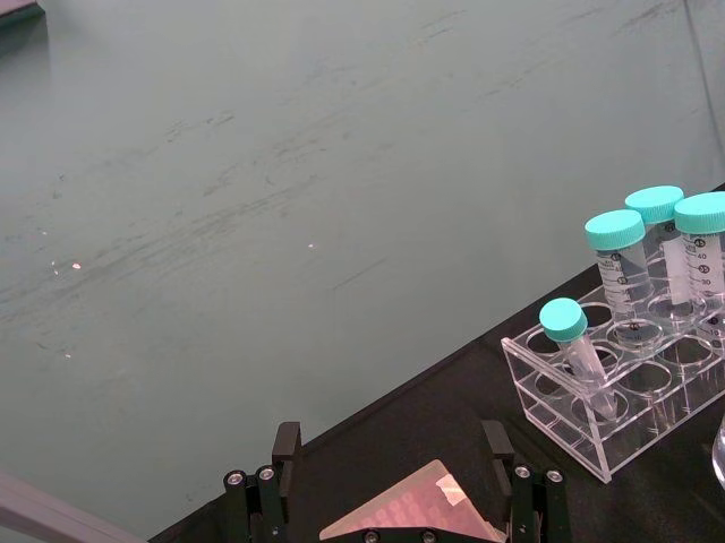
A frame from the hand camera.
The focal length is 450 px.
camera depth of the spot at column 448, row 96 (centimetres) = 76.6
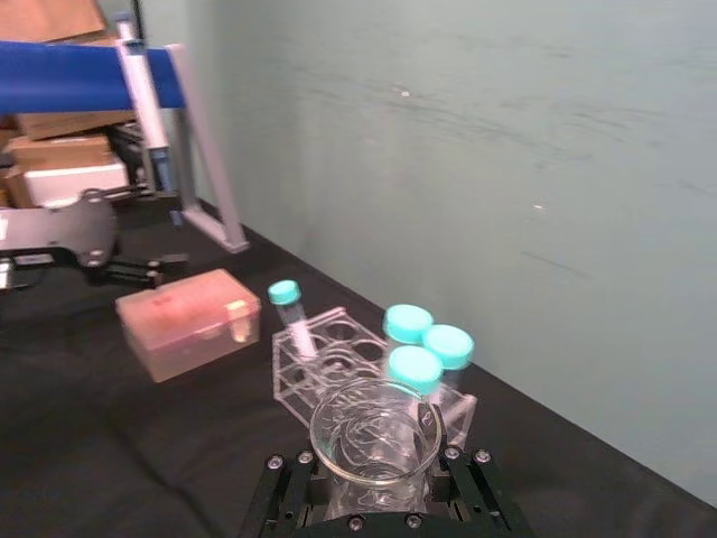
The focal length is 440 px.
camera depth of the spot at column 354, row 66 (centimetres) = 94.0
